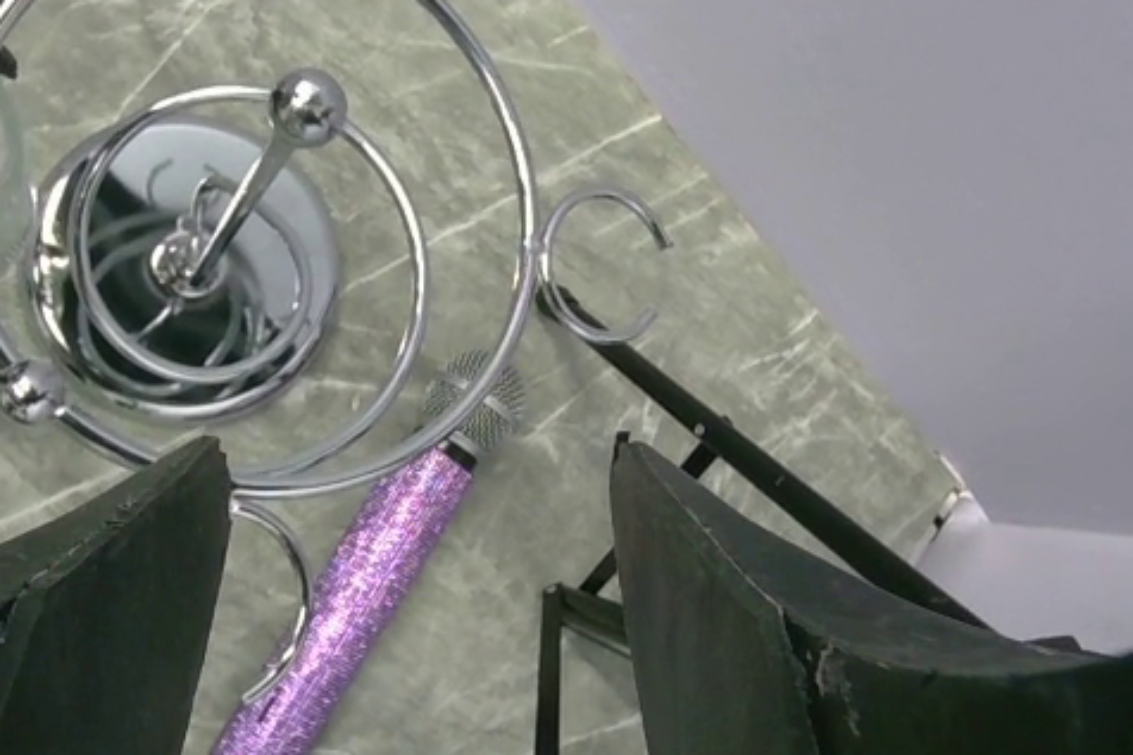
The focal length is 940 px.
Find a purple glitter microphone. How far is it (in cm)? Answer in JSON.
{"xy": [272, 732], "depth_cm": 42.1}
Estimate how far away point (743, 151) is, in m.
0.546
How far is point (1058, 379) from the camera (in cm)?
51.2
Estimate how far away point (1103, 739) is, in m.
0.042
